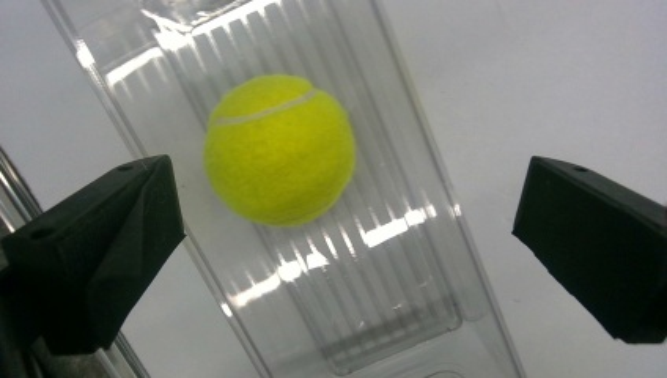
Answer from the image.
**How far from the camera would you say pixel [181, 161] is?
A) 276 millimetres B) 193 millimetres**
B) 193 millimetres

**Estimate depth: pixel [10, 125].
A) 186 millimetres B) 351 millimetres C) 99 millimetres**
A) 186 millimetres

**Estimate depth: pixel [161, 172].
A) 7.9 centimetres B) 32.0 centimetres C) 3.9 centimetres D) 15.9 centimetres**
A) 7.9 centimetres

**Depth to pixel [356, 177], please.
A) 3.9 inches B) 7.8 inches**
B) 7.8 inches

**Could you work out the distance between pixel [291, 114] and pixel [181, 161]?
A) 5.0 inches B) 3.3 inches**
B) 3.3 inches

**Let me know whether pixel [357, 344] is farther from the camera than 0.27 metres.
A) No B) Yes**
A) No

